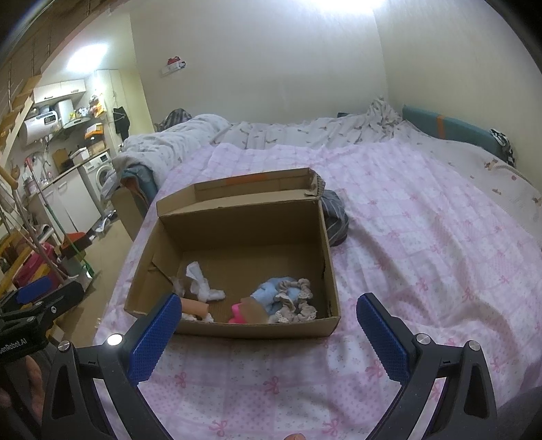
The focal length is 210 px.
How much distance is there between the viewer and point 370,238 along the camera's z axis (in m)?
0.381

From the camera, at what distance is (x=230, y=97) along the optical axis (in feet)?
4.938

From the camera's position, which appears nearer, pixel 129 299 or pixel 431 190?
pixel 129 299

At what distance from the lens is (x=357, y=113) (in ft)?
5.000

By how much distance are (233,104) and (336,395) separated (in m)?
1.828

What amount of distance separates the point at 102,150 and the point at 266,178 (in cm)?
311.7

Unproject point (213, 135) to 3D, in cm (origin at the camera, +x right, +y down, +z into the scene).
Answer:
(-32.2, -48.3, 110.5)

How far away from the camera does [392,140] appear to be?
891 millimetres

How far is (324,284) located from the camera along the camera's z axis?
0.982ft

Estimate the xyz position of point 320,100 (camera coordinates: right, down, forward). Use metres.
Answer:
(0.407, -0.990, 1.511)

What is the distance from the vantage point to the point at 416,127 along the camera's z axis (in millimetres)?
1065

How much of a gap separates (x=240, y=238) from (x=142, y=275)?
18.6cm

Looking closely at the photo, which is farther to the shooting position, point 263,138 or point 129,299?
point 263,138

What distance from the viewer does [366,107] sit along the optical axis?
4.859ft

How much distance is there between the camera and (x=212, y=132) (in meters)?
1.157

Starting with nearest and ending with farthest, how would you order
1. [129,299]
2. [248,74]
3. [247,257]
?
[129,299], [247,257], [248,74]

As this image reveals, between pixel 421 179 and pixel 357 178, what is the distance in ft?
0.730

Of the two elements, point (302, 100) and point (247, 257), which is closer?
point (247, 257)

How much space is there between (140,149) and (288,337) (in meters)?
0.817

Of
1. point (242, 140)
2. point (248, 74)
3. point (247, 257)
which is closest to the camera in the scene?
point (247, 257)

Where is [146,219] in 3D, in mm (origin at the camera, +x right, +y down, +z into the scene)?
(-377, -7, 562)

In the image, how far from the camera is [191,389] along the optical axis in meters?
0.200

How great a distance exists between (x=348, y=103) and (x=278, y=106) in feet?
1.928
